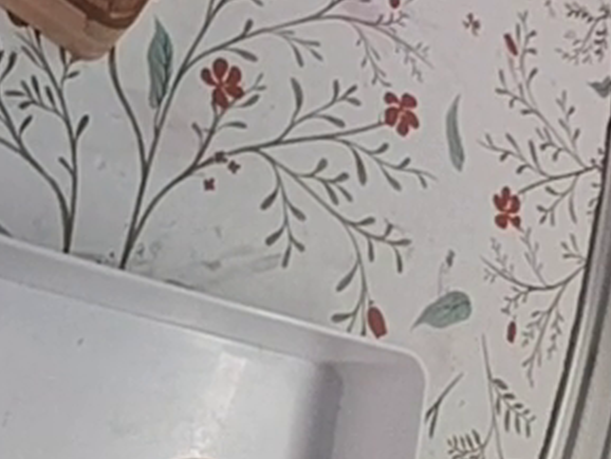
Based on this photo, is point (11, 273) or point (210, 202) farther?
point (210, 202)

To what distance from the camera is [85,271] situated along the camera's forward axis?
16.5cm

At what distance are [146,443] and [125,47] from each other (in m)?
0.11

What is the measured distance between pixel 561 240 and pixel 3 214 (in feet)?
0.76

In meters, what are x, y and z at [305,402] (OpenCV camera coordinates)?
(0.001, 0.052, 0.212)

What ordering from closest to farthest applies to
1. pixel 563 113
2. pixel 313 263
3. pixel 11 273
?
pixel 11 273 → pixel 313 263 → pixel 563 113

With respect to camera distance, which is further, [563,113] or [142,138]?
[563,113]

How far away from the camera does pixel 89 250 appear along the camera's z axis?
0.18m

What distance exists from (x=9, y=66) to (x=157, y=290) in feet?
0.24

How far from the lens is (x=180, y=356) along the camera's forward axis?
19.3 cm

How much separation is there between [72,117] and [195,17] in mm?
55

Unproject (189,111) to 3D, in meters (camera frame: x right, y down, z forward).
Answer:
(-0.034, -0.035, 0.210)

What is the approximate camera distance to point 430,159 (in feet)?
0.87

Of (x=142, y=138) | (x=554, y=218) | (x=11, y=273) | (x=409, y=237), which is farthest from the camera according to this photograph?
(x=554, y=218)

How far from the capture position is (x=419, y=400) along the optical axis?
196 millimetres

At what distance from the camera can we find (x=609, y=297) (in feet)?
1.05

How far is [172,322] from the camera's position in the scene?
0.631 ft

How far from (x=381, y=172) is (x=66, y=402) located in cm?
13.2

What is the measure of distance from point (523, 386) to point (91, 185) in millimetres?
183

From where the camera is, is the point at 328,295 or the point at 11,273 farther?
the point at 328,295

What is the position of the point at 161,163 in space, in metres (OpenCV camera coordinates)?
(-0.041, -0.019, 0.203)

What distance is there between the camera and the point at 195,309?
185 mm

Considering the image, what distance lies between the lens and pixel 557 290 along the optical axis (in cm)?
29.6
